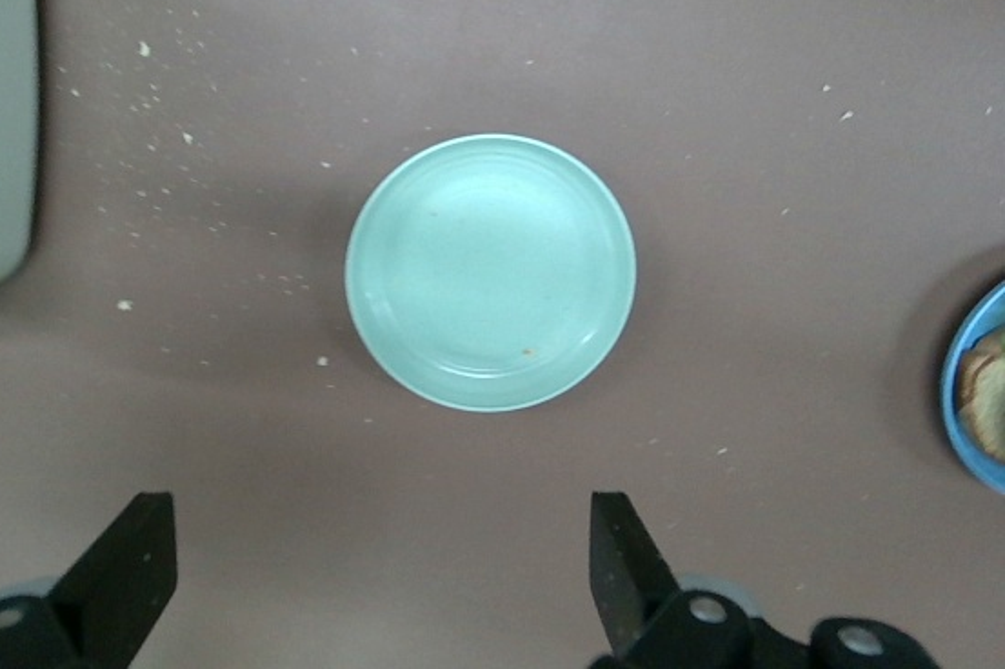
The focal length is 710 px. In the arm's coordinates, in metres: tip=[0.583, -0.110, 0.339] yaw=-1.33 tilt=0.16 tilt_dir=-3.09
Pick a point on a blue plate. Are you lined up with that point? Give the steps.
Blue plate: at (493, 268)
Going straight down, the gripper lands at: (428, 213)
Offset right in the image: about 0.046 m
Offset up in the image: about -0.041 m
Image right, in the arm's axes = (cos(yaw), sin(yaw)) = (cos(-1.33), sin(-1.33)) = (0.238, -0.971)
Image up, in the arm's axes = (-sin(yaw), cos(yaw)) = (0.971, 0.238)
Move = offset right * image right + offset up * image up = 0.046 * (0.238, -0.971) + (-0.041) * (0.971, 0.238) = (-0.029, -0.054) m
Target = tip + move = (0.583, -0.110) + (-0.029, -0.054) = (0.554, -0.164) m
Length of the move = sqrt((-0.029)^2 + (-0.054)^2) = 0.061 m
Lined up (within 0.02 m)? 0.061 >= 0.02, so no
